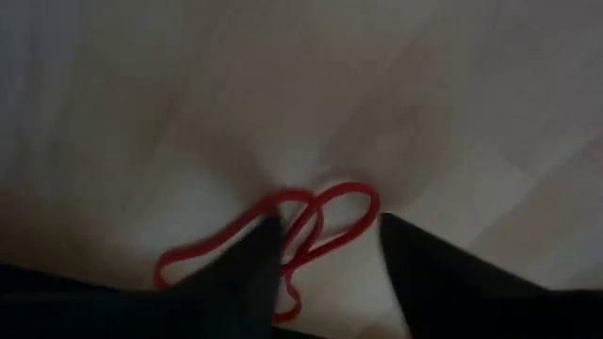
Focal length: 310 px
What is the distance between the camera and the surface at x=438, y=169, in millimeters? Somewhere near 109 millimeters.
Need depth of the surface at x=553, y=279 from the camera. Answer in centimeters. Close to 17.0 centimeters.
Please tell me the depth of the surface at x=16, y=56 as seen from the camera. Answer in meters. Its depth is about 0.068 meters.
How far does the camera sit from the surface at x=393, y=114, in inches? 3.7 inches or so.
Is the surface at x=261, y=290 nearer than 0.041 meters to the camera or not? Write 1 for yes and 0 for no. 0
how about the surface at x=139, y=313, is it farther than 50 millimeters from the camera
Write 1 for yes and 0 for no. 0
